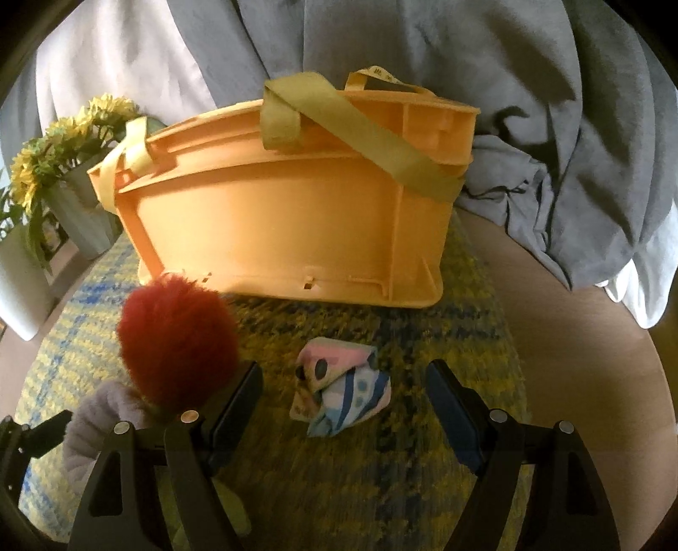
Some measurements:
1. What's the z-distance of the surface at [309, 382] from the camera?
Approximately 12.7cm
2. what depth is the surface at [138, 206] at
Approximately 15.5cm
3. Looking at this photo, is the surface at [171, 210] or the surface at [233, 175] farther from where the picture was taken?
The surface at [171, 210]
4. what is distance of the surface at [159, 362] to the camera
Approximately 9.9cm
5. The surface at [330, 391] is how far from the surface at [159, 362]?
Approximately 8.5cm
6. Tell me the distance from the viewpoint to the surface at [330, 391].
Approximately 11.6cm
